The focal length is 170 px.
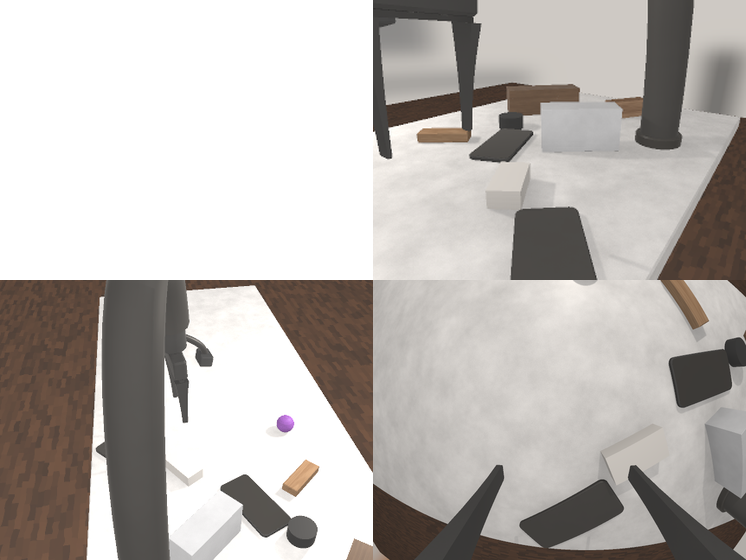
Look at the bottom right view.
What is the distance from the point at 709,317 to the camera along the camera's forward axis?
184mm

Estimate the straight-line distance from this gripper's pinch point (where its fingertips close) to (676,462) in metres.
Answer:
0.21

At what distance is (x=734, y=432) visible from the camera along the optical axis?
0.492 ft

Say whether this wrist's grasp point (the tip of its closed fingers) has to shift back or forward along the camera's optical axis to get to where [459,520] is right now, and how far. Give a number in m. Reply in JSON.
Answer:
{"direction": "back", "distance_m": 0.061}

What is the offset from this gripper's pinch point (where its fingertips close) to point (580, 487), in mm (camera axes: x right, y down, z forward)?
(24, 58, 113)

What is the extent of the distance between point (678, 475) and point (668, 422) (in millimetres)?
97

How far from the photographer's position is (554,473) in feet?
0.74

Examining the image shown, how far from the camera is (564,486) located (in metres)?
0.23

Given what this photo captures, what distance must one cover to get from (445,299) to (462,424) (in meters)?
0.20

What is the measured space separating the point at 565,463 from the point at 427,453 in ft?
0.73

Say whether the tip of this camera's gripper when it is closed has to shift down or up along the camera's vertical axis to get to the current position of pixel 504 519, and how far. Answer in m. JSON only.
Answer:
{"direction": "down", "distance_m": 0.125}

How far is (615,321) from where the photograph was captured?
19.2 cm

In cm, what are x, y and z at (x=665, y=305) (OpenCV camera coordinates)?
(15.9, -17.3, 18.5)

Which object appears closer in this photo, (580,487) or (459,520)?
(459,520)

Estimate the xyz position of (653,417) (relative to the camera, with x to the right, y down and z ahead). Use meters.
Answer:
(0.128, -0.004, 0.213)

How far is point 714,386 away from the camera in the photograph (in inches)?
7.77

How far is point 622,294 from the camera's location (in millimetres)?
185

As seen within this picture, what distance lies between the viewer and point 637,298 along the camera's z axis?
0.18 meters

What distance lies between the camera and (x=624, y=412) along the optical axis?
0.21m

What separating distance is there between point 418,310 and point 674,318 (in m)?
0.42

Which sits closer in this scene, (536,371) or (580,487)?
(536,371)

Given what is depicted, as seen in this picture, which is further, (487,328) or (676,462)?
(676,462)

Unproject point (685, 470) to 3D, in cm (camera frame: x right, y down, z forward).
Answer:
(21.3, 8.5, 22.9)

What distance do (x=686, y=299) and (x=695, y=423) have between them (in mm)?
198

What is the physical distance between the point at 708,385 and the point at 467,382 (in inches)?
14.19
